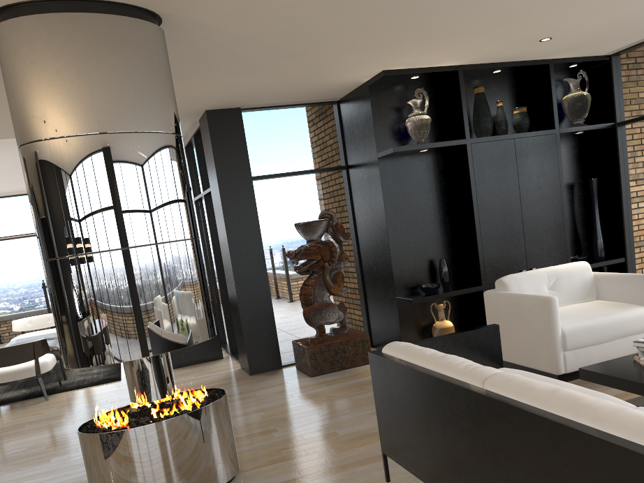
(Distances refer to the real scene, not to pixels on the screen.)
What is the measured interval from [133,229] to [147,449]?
3.89ft

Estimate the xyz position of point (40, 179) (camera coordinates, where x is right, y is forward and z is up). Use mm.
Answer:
(-1430, 3199, 310)

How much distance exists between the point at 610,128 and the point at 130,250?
539 cm

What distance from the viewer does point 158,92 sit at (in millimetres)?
3483

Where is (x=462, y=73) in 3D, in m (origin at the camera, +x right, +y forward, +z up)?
(1.32, 6.01, 1.57)

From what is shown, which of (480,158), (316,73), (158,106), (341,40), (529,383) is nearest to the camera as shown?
(529,383)

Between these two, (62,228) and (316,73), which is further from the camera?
(316,73)

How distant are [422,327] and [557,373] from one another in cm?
211

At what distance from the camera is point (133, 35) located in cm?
339

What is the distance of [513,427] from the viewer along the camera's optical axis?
209cm

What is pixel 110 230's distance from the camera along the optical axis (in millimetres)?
3231

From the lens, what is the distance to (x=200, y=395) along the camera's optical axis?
137 inches

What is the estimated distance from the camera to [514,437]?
6.87 feet

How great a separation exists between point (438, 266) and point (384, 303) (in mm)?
694

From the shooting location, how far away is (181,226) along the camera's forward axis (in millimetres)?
3493

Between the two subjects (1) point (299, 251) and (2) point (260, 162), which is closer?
(1) point (299, 251)

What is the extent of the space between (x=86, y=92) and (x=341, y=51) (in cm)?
228

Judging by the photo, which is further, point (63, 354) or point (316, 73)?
point (316, 73)

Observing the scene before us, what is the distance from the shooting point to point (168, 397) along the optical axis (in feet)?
11.3

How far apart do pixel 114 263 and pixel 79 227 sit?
248 millimetres

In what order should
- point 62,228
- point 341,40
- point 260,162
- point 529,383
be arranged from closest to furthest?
1. point 529,383
2. point 62,228
3. point 341,40
4. point 260,162

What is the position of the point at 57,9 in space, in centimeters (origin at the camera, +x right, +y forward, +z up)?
(-131, 321, 114)

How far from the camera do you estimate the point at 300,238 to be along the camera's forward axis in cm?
672
